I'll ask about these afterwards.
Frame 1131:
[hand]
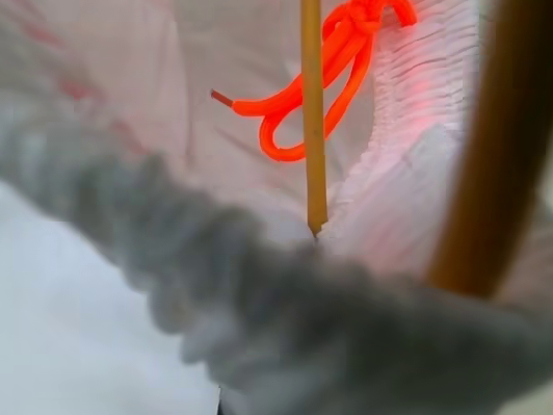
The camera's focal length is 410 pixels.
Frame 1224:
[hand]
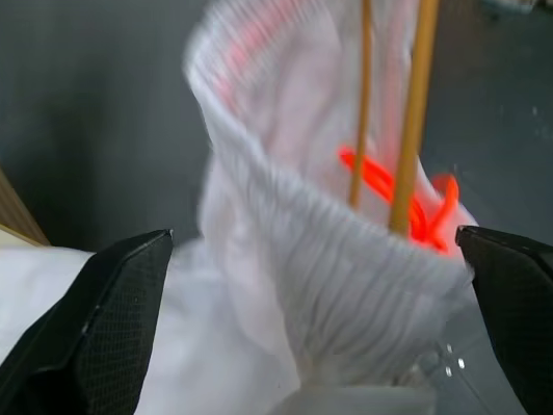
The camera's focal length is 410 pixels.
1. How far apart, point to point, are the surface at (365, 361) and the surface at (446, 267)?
Approximately 1 inch.
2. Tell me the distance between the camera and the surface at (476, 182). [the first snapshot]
Approximately 5 inches.
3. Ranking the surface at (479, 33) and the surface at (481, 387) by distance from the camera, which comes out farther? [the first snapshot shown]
The surface at (479, 33).
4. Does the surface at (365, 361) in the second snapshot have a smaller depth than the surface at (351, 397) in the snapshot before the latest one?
No.
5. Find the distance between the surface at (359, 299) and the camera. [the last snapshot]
Approximately 3 inches.
